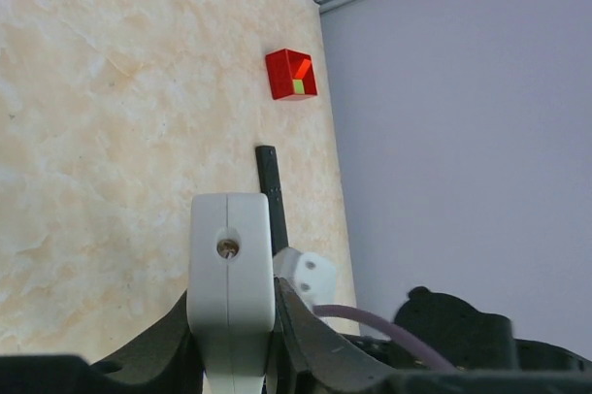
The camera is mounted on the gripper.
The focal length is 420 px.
1. Could you tell me how far to the left or right the slim black bar is from the fingers?
Close to 2.9 centimeters to the right.
